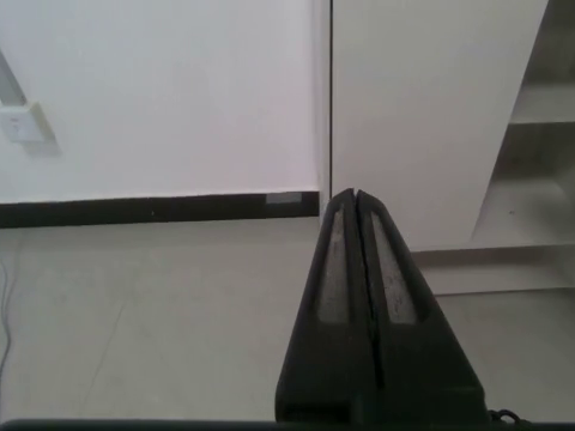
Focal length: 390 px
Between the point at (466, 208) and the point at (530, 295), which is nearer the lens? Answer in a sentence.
Between the point at (530, 295) and the point at (466, 208), the lens is nearest to the point at (466, 208).
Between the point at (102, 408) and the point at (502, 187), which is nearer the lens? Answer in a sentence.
Between the point at (502, 187) and the point at (102, 408), the lens is nearest to the point at (102, 408).
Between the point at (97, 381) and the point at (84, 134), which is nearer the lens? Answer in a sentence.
Between the point at (84, 134) and the point at (97, 381), the lens is nearest to the point at (97, 381).
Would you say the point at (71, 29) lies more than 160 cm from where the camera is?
no
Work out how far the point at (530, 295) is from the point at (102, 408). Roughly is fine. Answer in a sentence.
The 3D distance between the point at (530, 295) and the point at (102, 408) comes to 79 cm.
